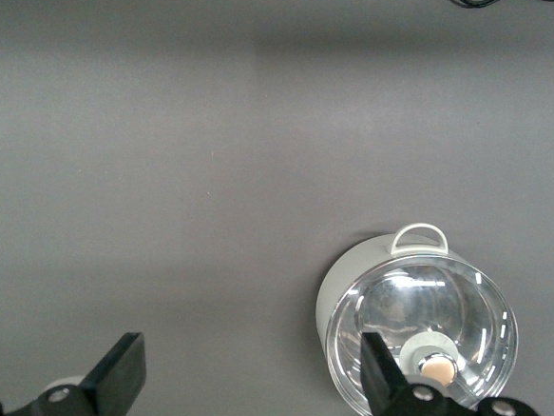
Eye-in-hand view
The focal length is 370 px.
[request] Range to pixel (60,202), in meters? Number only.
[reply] 0.580
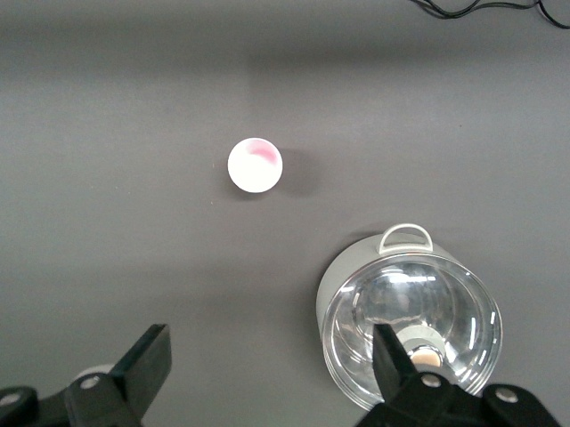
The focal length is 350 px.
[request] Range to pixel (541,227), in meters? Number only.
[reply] 0.569
